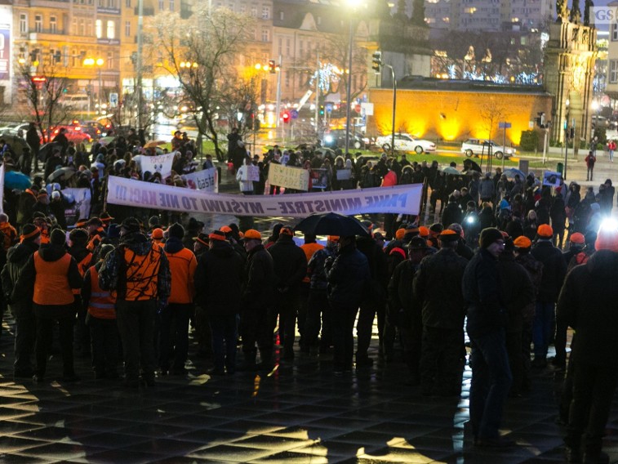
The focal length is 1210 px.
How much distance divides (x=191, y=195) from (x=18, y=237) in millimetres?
2692

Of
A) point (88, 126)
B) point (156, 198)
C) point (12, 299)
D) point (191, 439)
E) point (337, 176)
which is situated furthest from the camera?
point (88, 126)

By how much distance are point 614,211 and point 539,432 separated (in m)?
17.6

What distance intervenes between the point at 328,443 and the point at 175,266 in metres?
3.56

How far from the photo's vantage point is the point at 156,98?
212 feet

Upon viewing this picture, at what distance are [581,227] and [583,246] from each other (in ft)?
46.2

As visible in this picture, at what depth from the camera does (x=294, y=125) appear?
77.4 metres

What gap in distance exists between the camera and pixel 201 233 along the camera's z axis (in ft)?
46.6

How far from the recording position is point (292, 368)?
1344 cm

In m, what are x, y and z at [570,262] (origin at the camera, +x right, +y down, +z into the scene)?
(3.14, 0.37, 14.56)

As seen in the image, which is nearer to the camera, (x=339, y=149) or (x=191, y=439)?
(x=191, y=439)

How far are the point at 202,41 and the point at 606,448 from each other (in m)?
60.8

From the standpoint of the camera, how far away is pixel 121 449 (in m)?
9.71

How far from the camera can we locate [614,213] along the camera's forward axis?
26350mm

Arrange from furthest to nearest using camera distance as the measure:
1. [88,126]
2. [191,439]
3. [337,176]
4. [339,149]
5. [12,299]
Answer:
1. [88,126]
2. [339,149]
3. [337,176]
4. [12,299]
5. [191,439]

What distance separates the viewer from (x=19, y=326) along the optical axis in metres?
12.7

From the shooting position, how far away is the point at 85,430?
34.0 feet

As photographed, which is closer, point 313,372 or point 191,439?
point 191,439

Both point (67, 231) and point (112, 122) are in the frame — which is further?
point (112, 122)

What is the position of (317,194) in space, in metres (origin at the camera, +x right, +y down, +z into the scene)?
(0.12, -0.57, 18.06)

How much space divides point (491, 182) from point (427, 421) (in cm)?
2287

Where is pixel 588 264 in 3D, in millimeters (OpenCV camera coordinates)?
(2147, 248, 9315)

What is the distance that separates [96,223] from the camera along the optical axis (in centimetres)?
1482
